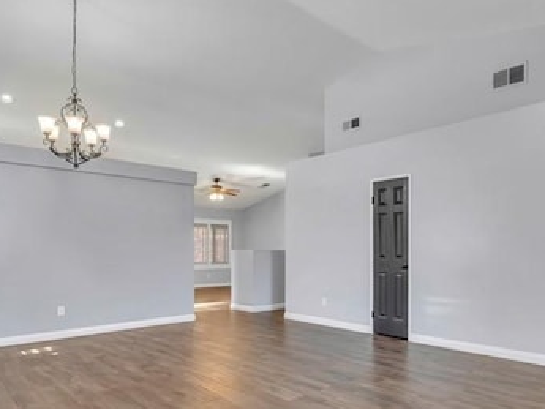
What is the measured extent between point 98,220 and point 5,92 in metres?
2.58

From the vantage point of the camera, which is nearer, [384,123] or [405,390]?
[405,390]

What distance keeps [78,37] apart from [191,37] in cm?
130

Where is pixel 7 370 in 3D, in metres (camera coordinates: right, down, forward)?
(-2.50, 1.61, 4.22)

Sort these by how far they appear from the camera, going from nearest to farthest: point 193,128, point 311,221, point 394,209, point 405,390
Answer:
point 405,390, point 394,209, point 311,221, point 193,128

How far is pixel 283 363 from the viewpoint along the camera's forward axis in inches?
163

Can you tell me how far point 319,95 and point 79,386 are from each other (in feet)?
17.7

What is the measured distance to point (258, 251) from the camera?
26.9ft

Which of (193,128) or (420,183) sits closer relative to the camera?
(420,183)

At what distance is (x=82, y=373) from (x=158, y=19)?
3.73 meters

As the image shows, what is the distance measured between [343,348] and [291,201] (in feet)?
9.26

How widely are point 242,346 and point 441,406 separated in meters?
2.67

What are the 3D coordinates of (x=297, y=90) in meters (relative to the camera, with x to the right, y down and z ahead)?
(0.45, -1.76, 6.90)

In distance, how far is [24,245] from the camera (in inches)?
222

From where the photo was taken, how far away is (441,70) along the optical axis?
18.0ft

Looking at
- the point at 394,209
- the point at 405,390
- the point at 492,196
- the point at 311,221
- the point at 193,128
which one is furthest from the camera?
the point at 193,128

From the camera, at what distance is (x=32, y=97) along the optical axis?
283 inches

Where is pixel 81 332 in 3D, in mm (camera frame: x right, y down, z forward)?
(-2515, 1742, 5846)

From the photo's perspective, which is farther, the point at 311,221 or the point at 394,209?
the point at 311,221

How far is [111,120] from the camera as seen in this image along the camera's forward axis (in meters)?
8.01

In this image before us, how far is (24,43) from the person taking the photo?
18.3 ft

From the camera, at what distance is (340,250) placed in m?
6.04

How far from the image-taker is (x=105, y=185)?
6329 millimetres
